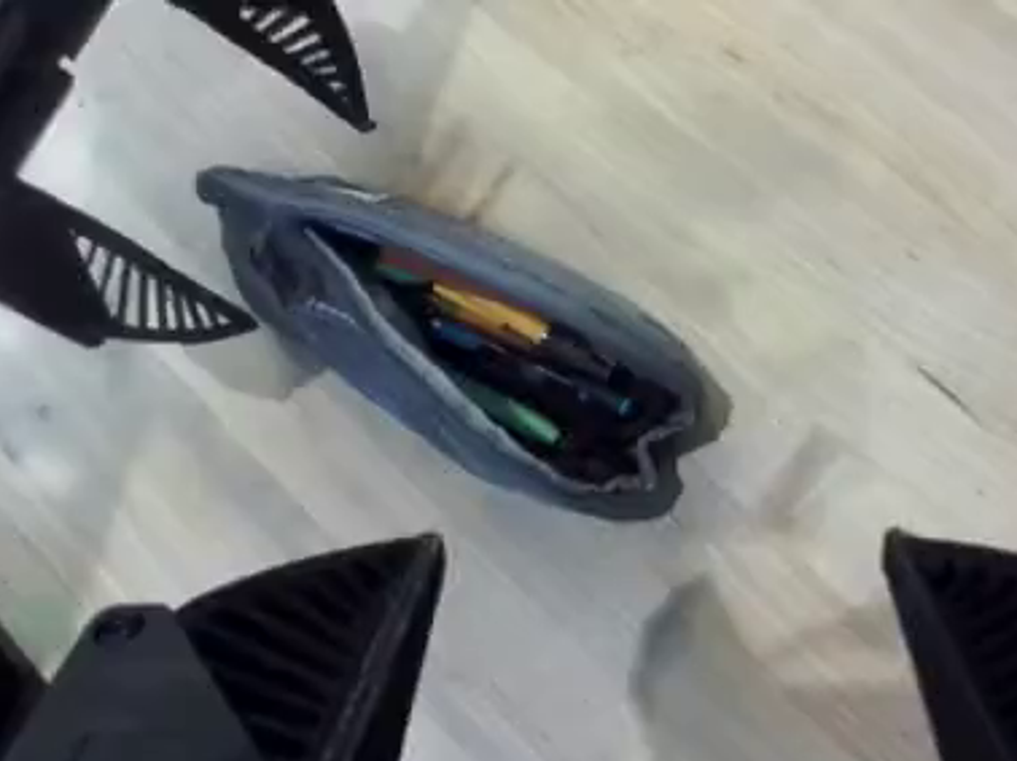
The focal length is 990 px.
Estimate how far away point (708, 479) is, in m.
0.416
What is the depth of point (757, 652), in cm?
40.4
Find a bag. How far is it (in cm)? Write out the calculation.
Location: (569, 412)
Endpoints: (200, 194), (676, 456)
Apparent size = √((676 − 200)² + (456 − 194)²) = 543 px
Actual size ≈ 22.2 cm
Depth = focal length × actual size ÷ apparent size = 990 × 22.2 ÷ 543 = 40.5 cm
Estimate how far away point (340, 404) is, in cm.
45.7
